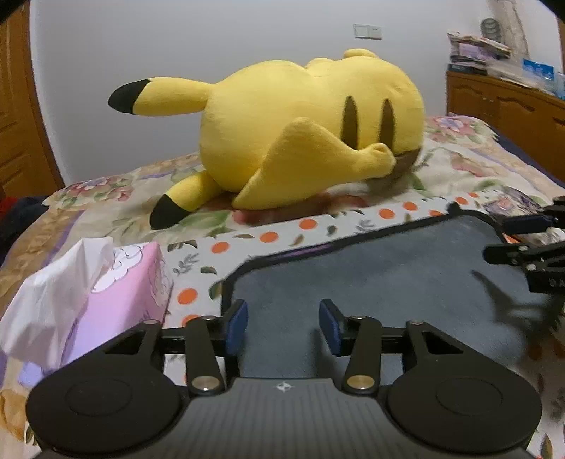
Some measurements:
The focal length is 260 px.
Which is further into the scene, the pink tissue box seen at (117,282) or the flowery bed seen at (477,166)?
The flowery bed.

Order the grey towel seen at (371,268) and the yellow Pikachu plush seen at (300,127) by distance to the camera: which is closest?
The grey towel.

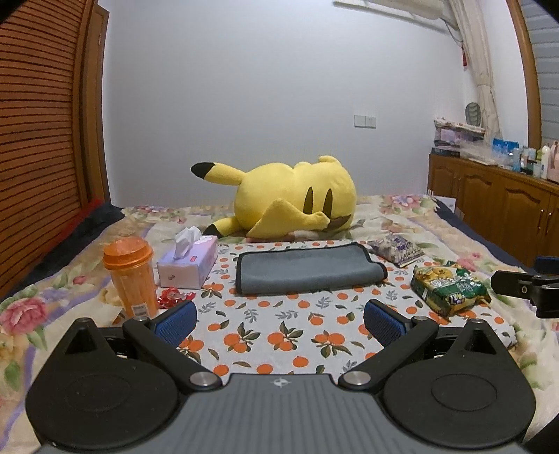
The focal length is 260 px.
Which is further into the scene, the orange cup seen at (130,276) or the snack bag seen at (449,286)?
The snack bag.

Order the point at (108,204) and the grey towel seen at (309,271) by distance to the camera: which is closest?
The grey towel seen at (309,271).

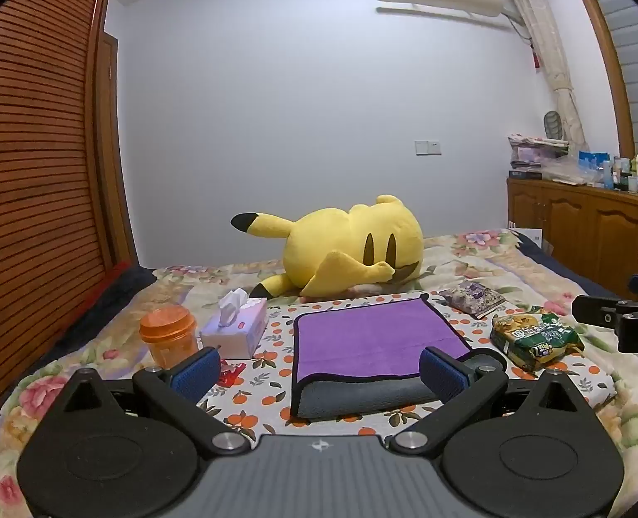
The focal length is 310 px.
Which is further into the scene, the yellow plush toy seen at (352,244) or the orange cup seen at (167,335)?
The yellow plush toy.

Order the green snack bag seen at (535,337) and the point at (79,397) by distance to the camera: which is closest?
The point at (79,397).

